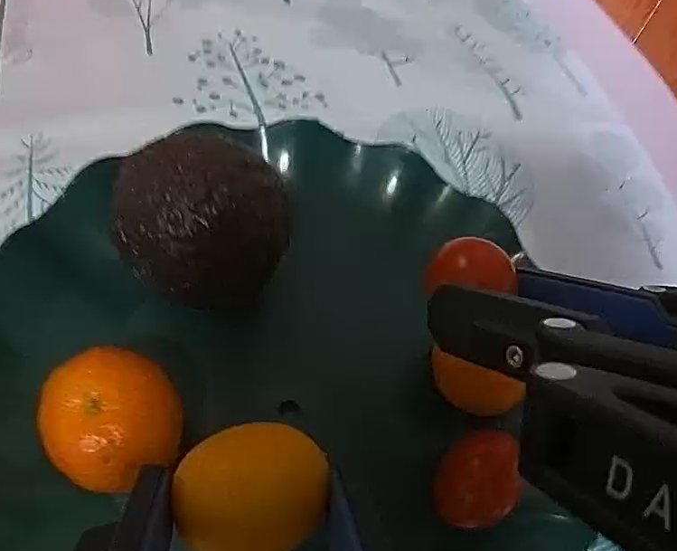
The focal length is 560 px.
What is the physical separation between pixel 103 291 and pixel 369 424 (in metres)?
0.110

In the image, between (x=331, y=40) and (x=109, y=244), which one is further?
(x=331, y=40)

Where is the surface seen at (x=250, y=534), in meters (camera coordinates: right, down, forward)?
(-0.017, 0.052, 0.102)

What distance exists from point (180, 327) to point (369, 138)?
5.61 inches

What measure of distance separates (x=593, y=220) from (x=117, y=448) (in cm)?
27.2

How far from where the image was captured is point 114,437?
0.472 feet

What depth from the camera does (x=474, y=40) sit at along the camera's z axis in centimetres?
35.9

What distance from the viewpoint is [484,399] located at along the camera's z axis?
190mm

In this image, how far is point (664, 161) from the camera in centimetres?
35.5

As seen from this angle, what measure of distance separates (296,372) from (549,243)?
15.6 cm

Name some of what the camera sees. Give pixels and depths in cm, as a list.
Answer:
- yellow-orange citrus (249, 493): 10.3 cm
- dark green scalloped plate (426, 183): 24.2 cm
- mandarin (109, 415): 14.5 cm

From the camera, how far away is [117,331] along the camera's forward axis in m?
0.190

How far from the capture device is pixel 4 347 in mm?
164

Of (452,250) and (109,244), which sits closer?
(452,250)

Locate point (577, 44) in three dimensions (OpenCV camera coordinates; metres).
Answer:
(0.203, -0.193, 0.405)

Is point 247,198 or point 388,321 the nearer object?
point 247,198

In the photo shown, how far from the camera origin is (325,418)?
19.3 centimetres

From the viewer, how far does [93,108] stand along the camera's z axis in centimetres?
25.3
